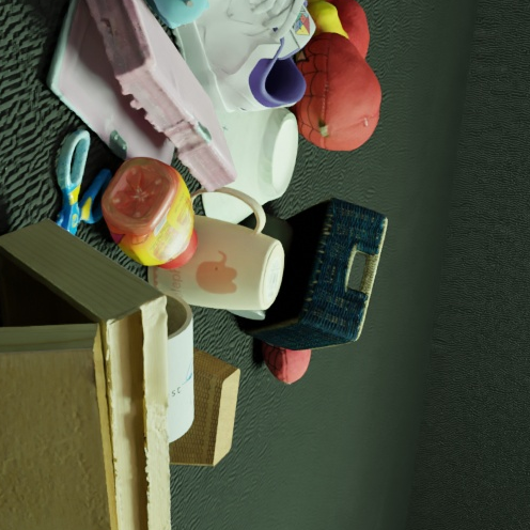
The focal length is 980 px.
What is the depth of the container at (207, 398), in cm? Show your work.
Endpoints: (217, 357), (189, 465)
Physical size ≈ 11.0 cm
Size in pixels = √((217 - 189)² + (465 - 357)²) = 112 px
Distance from the camera = focal length · physical size / size in pixels = 980 · 11.0 / 112 = 96.2 cm
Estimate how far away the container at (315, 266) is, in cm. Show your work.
Endpoints: (343, 200), (290, 350)
Physical size ≈ 17.9 cm
Size in pixels = √((343 - 290)² + (350 - 200)²) = 159 px
Distance from the camera = focal length · physical size / size in pixels = 980 · 17.9 / 159 = 110.3 cm
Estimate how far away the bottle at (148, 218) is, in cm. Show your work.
Endpoints: (148, 157), (148, 267)
Physical size ≈ 8.7 cm
Size in pixels = 267 - 157 = 110 px
Distance from the camera = focal length · physical size / size in pixels = 980 · 8.7 / 110 = 77.5 cm
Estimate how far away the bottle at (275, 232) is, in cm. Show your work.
Endpoints: (268, 212), (258, 315)
Physical size ≈ 11.3 cm
Size in pixels = √((268 - 258)² + (315 - 212)²) = 103 px
Distance from the camera = focal length · physical size / size in pixels = 980 · 11.3 / 103 = 107.5 cm
